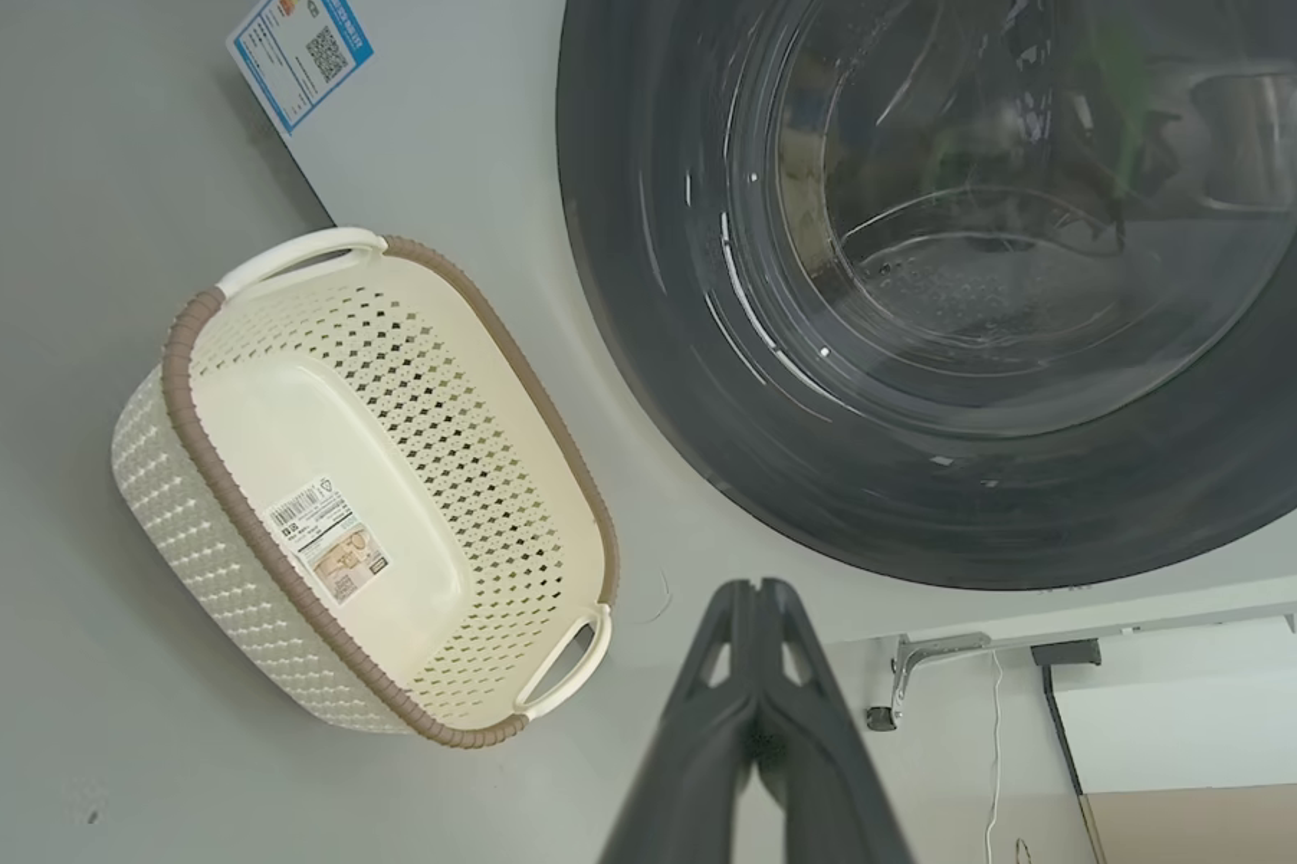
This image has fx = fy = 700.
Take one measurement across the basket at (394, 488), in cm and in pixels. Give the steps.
Physical size ~ 24.1 cm
Edges: (211, 614), (542, 388)
Size in the image = sqrt((542 - 211)**2 + (614 - 388)**2) = 401 px
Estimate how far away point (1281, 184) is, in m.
0.34
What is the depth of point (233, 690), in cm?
41.5
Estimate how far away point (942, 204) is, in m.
0.42
